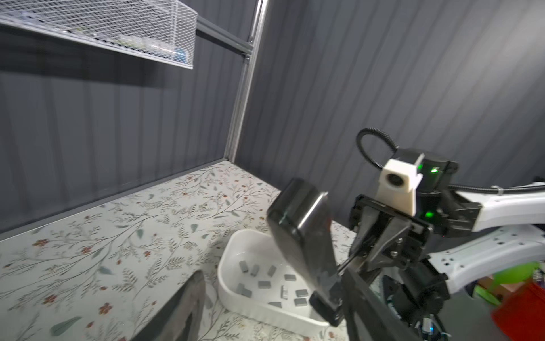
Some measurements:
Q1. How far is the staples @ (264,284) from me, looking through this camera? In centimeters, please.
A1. approx. 43.1 cm

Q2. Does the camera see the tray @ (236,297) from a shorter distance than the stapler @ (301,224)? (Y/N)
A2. N

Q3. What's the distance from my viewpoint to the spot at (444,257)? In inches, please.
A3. approx. 16.4 in

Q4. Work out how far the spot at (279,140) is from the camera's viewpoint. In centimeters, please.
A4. approx. 84.4 cm

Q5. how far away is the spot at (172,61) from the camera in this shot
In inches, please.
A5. approx. 15.9 in

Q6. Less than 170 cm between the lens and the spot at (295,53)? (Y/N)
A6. Y

